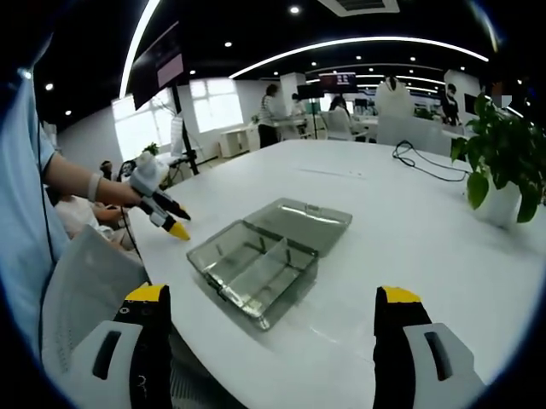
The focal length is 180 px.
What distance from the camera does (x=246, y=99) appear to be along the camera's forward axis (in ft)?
16.397

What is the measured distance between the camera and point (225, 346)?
15.8cm

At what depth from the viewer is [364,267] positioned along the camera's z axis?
0.227 m

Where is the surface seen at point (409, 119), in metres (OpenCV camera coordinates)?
(0.818, -0.535, 0.756)

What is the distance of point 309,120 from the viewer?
11.992 feet

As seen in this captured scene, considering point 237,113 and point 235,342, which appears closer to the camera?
point 235,342

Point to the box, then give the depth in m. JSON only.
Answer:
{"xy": [257, 273], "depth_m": 0.255}

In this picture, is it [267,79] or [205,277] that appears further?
[267,79]

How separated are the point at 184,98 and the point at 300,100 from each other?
3.050 m

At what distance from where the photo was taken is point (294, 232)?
292mm

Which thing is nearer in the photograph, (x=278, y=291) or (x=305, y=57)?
(x=278, y=291)

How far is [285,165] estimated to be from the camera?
71.7 cm

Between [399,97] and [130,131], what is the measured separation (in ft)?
17.163

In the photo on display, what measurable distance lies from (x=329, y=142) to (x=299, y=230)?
0.924 meters

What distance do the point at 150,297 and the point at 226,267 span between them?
0.210 m

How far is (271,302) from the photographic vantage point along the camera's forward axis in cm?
16.0

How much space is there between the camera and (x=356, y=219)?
13.00 inches

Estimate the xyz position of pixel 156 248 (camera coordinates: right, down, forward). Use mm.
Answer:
(-269, 91, 345)
